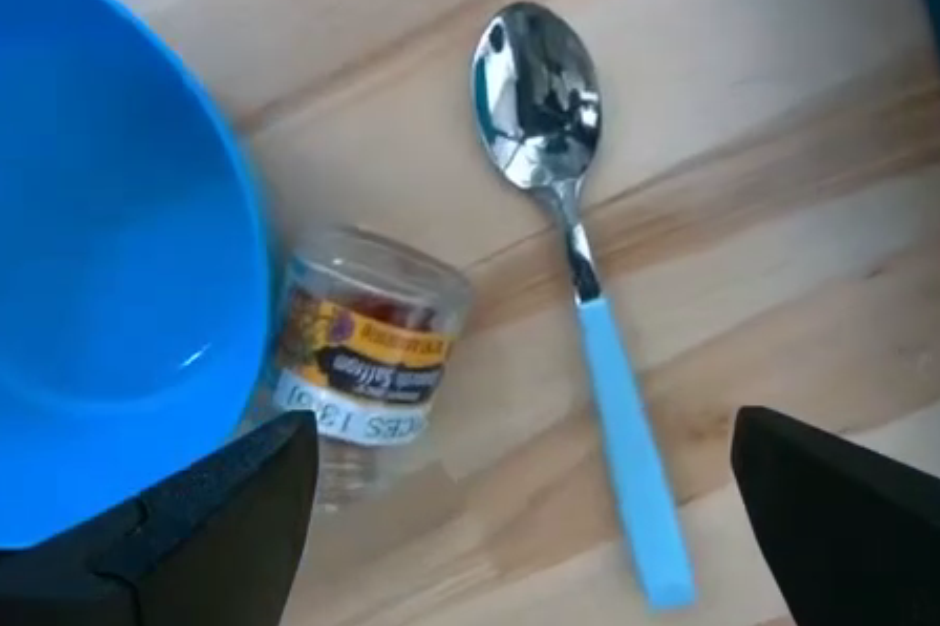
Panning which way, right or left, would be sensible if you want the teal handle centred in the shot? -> right
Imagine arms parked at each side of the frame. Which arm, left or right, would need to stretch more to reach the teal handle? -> left
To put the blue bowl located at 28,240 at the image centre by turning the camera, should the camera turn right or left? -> left
